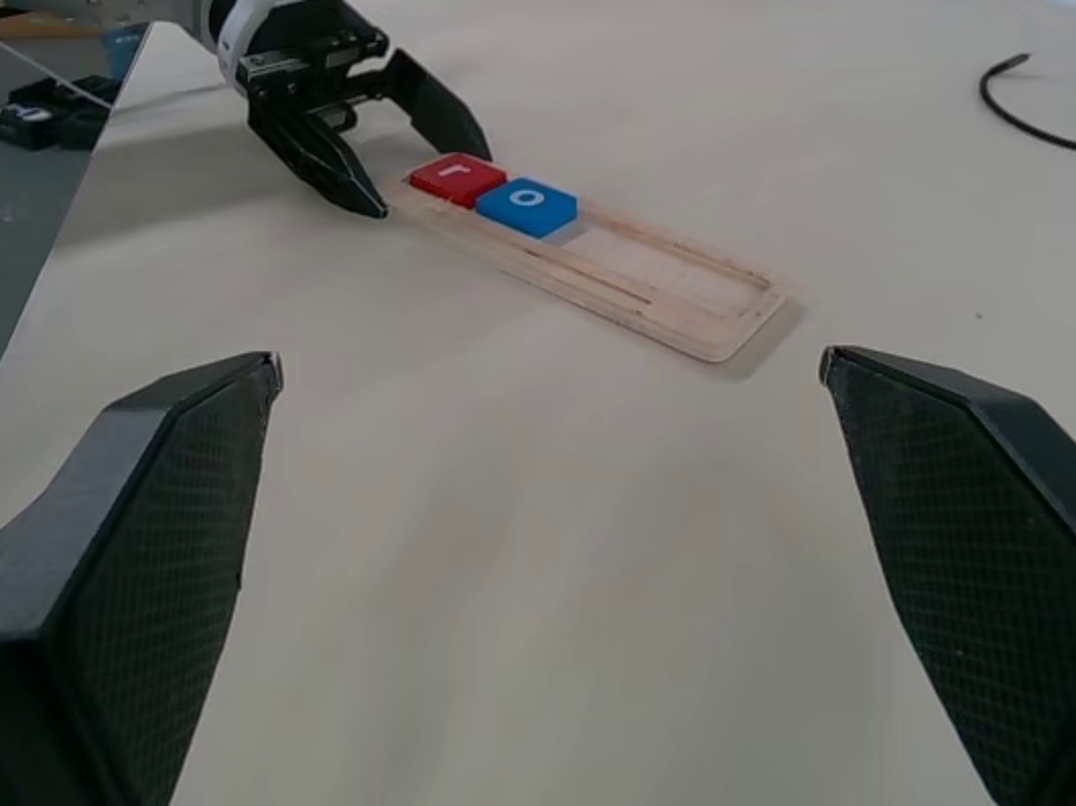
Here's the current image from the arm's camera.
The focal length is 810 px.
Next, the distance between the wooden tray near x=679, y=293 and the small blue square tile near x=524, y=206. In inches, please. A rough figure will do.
3 inches

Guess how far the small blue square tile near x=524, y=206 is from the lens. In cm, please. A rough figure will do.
33 centimeters

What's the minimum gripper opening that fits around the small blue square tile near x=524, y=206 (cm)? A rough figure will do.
4 centimeters

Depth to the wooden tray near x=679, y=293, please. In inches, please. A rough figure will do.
12 inches

